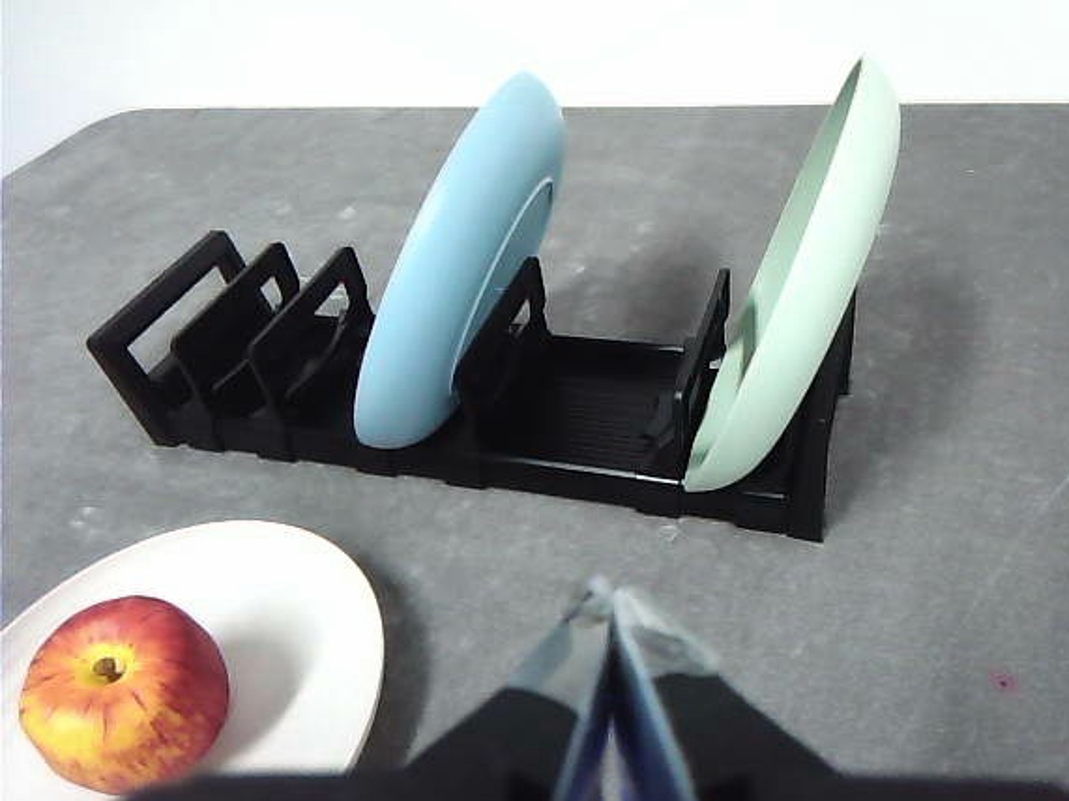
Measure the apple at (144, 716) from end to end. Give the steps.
Actual size ≈ 7.4 cm
Edges: (57, 629), (193, 765)
Size in the image = √((193 − 57)² + (765 − 629)²) = 192 px
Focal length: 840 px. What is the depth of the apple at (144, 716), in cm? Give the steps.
Distance = focal length × actual size ÷ size in the image = 840 × 7.4 ÷ 192 = 32.4 cm
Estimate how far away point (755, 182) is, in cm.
64.4
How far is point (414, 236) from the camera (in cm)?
32.4
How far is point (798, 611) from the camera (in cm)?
37.4
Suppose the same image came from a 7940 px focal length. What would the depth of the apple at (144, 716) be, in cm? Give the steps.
Distance = focal length × actual size ÷ size in the image = 7940 × 7.4 ÷ 192 = 306.0 cm
